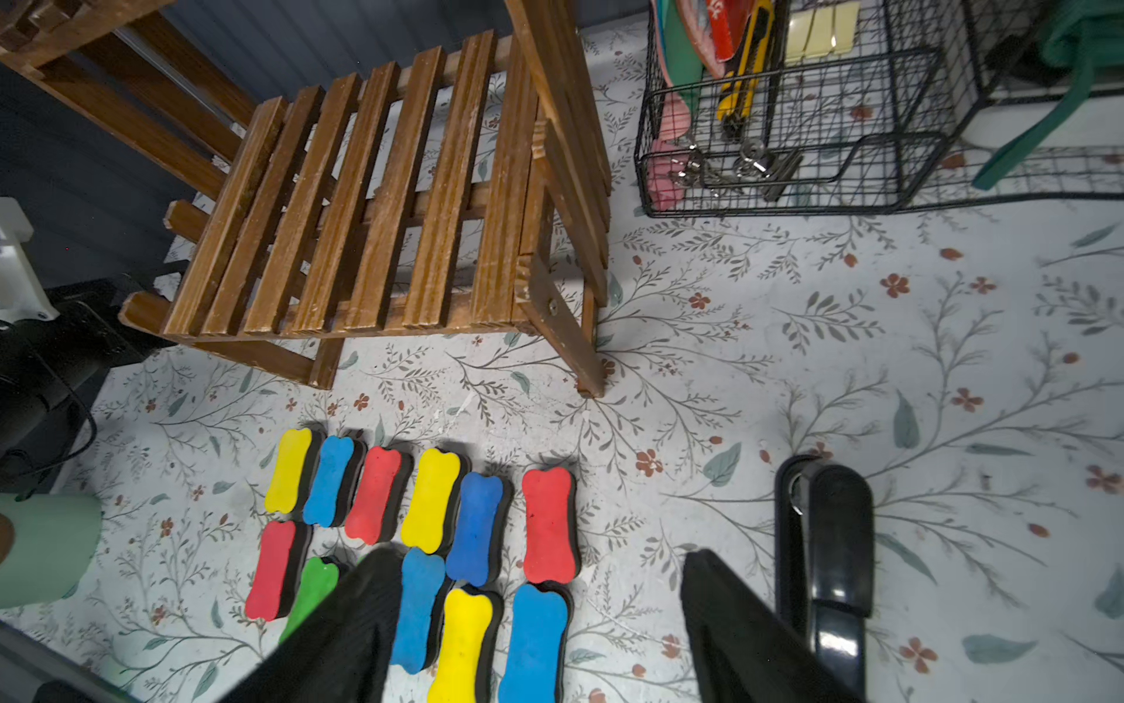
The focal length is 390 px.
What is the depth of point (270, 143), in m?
0.336
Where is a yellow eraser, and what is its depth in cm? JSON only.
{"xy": [427, 525], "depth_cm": 31.5}
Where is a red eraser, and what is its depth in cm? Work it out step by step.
Position in the image: (552, 562)
Edge pixels: (526, 526), (576, 525)
Apparent size = √((576 - 526)² + (526 - 525)²) = 50 px
Actual size ≈ 3.6 cm
Distance = focal length · actual size / apparent size = 390 · 3.6 / 50 = 28.1 cm
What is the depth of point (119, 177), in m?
0.596
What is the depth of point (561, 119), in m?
0.227
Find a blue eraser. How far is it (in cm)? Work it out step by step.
Position in the image: (486, 491)
Edge pixels: (456, 526), (502, 534)
Apparent size = √((502 - 456)² + (534 - 526)²) = 47 px
Actual size ≈ 3.6 cm
Distance = focal length · actual size / apparent size = 390 · 3.6 / 47 = 29.9 cm
